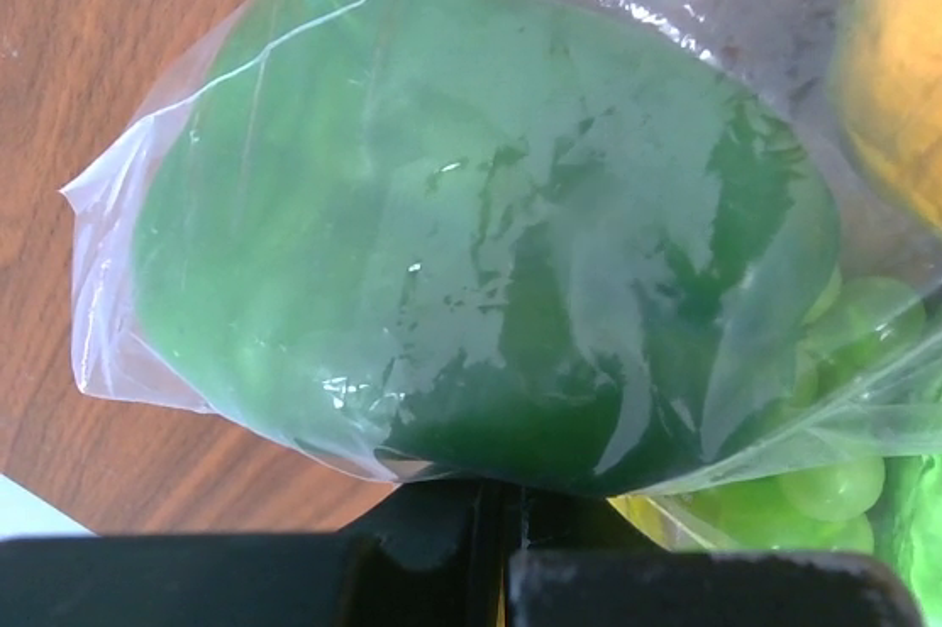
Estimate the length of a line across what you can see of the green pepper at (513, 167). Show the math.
Real size ≈ 6.6 cm
Edge pixels: (409, 458), (572, 5)
Size in pixels = √((572 − 409)² + (458 − 5)²) = 481 px
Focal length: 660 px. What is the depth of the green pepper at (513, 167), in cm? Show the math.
Distance = focal length × real size ÷ size in pixels = 660 × 6.6 ÷ 481 = 9.1 cm
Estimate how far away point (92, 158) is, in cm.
17.3
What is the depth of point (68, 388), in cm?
23.6
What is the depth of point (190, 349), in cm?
10.4
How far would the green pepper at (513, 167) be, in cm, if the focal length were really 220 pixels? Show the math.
Distance = focal length × real size ÷ size in pixels = 220 × 6.6 ÷ 481 = 3.0 cm
